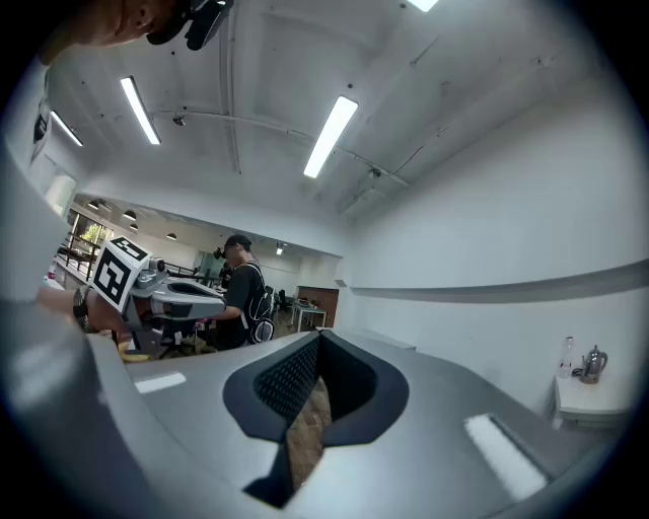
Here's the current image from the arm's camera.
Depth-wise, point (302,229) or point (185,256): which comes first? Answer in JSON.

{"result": "point (302,229)"}

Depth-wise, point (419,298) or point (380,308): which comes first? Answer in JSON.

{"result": "point (419,298)"}

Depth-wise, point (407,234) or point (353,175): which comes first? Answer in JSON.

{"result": "point (407,234)"}

